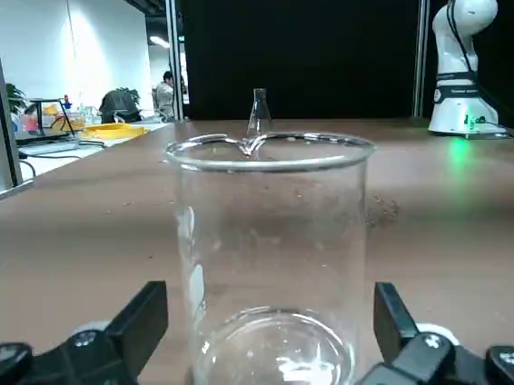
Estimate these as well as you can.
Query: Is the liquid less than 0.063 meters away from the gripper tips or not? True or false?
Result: true
